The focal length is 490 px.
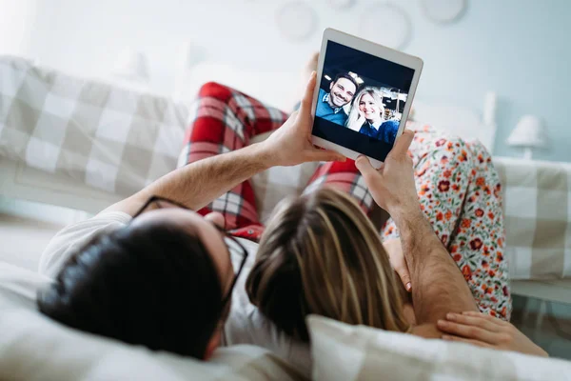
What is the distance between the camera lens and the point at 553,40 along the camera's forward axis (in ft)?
9.61

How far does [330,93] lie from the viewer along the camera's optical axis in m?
0.89

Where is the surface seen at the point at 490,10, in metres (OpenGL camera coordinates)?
(1.25, 1.09, -2.99)

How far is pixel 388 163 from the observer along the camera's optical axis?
0.90m

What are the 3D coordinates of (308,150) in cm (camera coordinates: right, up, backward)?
(5, 8, -96)

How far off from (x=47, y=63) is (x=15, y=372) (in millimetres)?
3606

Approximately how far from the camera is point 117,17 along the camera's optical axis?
3.54 m

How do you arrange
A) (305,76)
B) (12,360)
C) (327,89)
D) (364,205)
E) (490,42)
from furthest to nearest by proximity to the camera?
(490,42) > (305,76) > (364,205) > (327,89) > (12,360)

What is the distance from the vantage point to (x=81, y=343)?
43cm

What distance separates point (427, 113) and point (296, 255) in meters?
2.52

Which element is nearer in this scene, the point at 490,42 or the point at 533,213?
the point at 533,213

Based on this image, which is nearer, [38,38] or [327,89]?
[327,89]

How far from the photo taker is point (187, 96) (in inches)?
126

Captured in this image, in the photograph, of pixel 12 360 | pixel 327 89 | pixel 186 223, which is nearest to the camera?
pixel 12 360

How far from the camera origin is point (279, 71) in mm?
3312

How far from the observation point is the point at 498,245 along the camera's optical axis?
118 centimetres

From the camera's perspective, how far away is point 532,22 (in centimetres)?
295

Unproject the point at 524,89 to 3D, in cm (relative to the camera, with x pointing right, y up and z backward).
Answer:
(146, 62, -299)

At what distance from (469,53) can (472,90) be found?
0.23 meters

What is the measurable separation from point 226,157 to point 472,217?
0.63 m

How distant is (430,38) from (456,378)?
9.73 feet

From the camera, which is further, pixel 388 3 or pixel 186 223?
pixel 388 3

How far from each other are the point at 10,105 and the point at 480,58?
2.60 metres
